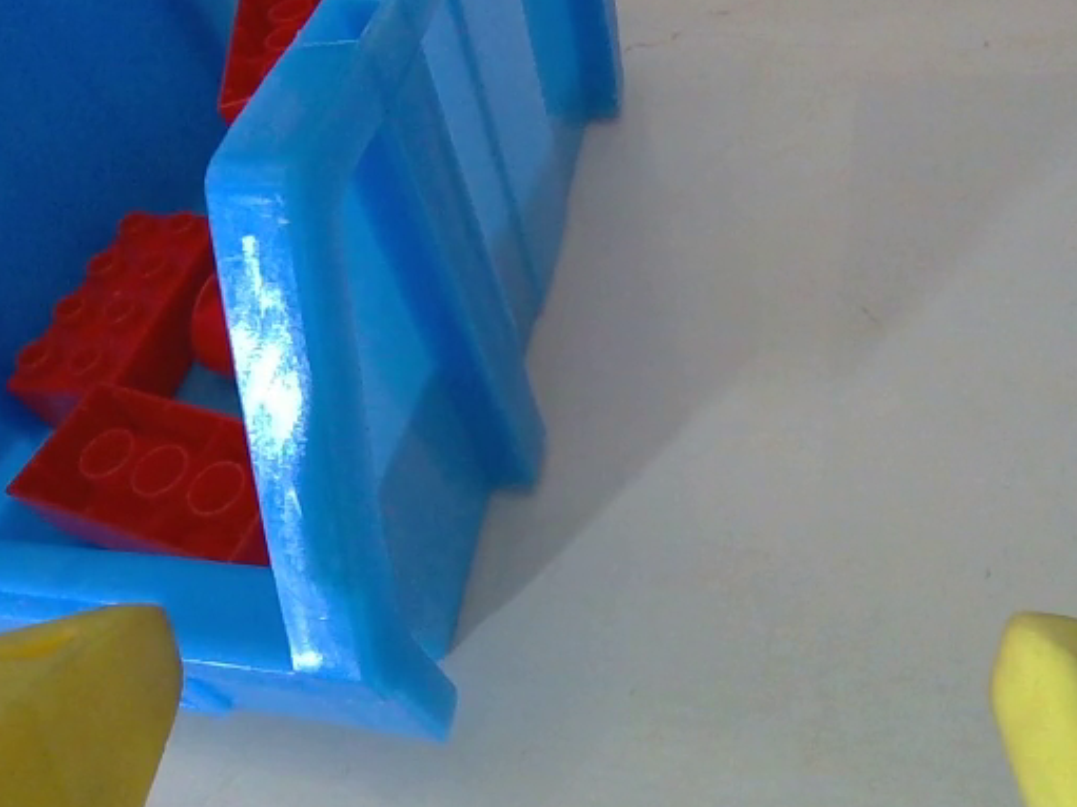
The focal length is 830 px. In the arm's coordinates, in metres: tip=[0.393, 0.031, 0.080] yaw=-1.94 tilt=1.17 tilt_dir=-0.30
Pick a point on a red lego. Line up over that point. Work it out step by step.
Red lego: pixel (142, 470)
Going straight down, the gripper lands at: (646, 788)
Error right in the image ~ -0.105 m
Error up in the image ~ 0.061 m
Image right, in the arm's axes = (cos(yaw), sin(yaw)) = (cos(-1.94), sin(-1.94)) = (-0.361, -0.933)
Image up, in the arm's axes = (-sin(yaw), cos(yaw)) = (0.933, -0.361)
Move = error right * image right + error up * image up = -0.105 * (-0.361, -0.933) + 0.061 * (0.933, -0.361) = (0.095, 0.076) m
New position = tip + move = (0.393, 0.031) + (0.095, 0.076) = (0.488, 0.107) m
Distance to move = sqrt(0.095**2 + 0.076**2) = 0.122 m
Lined up before moving (within 0.02 m)? 0.122 >= 0.02, so no
